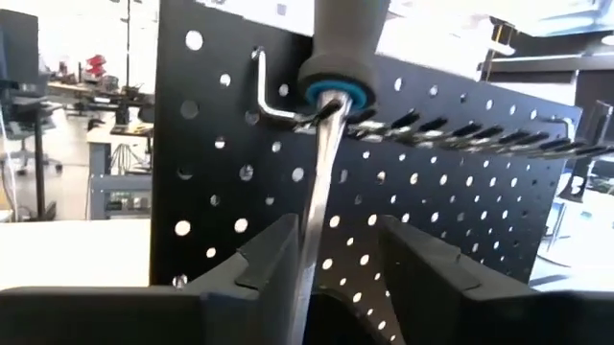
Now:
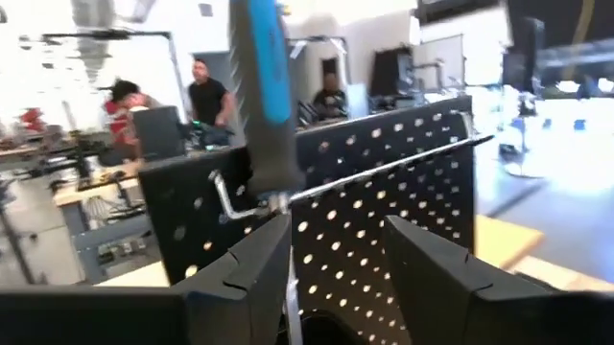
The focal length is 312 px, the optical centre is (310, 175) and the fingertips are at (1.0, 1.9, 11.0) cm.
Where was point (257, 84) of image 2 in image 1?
out of view
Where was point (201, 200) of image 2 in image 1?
[231, 81]
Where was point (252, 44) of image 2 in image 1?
out of view
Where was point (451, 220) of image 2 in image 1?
[508, 250]
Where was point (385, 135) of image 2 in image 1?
[472, 107]
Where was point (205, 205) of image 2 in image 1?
[233, 95]
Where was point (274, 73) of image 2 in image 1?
out of view
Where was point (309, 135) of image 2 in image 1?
[387, 58]
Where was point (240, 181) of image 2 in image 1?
[288, 76]
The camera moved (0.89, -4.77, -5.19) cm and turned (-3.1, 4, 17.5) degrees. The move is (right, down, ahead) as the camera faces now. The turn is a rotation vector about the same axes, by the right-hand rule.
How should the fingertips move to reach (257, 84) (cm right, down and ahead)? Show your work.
Match in image 1: out of view, so can't triangulate
Depth ~ 17.2 cm
Right of the camera = (x - centre x) * depth / focal length = (257 - 310) * 17.2 / 312 = -2.9 cm
Down from the camera = (y - centre y) * depth / focal length = (84 - 175) * 17.2 / 312 = -5.0 cm
From the fingertips = (right, down, depth) - fingertips = (-2.9, -5.0, 17.2) - (1.0, 1.9, 11.0) = (-3.9, -6.9, 6.2) cm
Would closing now pinch that exact spot? no
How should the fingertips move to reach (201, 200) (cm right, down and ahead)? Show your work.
Match in image 1: (231, 81)
Lens distortion: small
Corrected for the turn = (231, 81) rotated by (3.1, -4, -17.5) degrees = (178, 93)
Shift in y = 93 - 200 = -107 px
Pixels from centre = 93 - 175 = -82 px
Depth = (focal length * move down - pixels from centre * move ahead) / shift = (312 * (-4.77) - (-82) * (-5.19)) / (-107) = (-1488.24 - 425.58) / (-107) = -1913.82 / (-107) = 17.9 cm
Right of the camera = (x - centre x) * depth / focal length = (201 - 310) * 17.9 / 312 = -6.3 cm
Down from the camera = (y - centre y) * depth / focal length = (200 - 175) * 17.9 / 312 = 1.4 cm
From the fingertips = (right, down, depth) - fingertips = (-6.3, 1.4, 17.9) - (1.0, 1.9, 11.0) = (-7.3, -0.5, 6.9) cm
Would closing now pinch that exact spot? no
